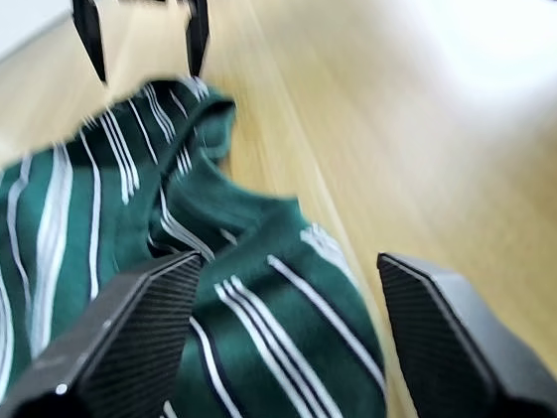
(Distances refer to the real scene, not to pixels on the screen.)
Question: Based on this photo, what's the distance between pixel x=96, y=45 and pixel x=192, y=117? Tell me briefly.
Answer: Roughly 10.6 cm.

Question: Report the depth difference of pixel x=164, y=199 with respect to pixel x=261, y=267. Tell me briefly.
Answer: 5.5 cm more distance.

Question: How far apart, point to point, are pixel x=164, y=199 and pixel x=196, y=212? Tell me briefly.
Answer: Approximately 3.1 cm.

Question: Depth reading at pixel x=96, y=45? Tell me briefly.
Answer: Estimated at 25.1 cm.

Question: Quick one: depth of pixel x=196, y=212? Tell me briefly.
Answer: Around 15.8 cm.

Question: If I'm looking through this camera, how far away is pixel x=330, y=286? Answer in a sentence.
Answer: I'd say 11.5 cm.

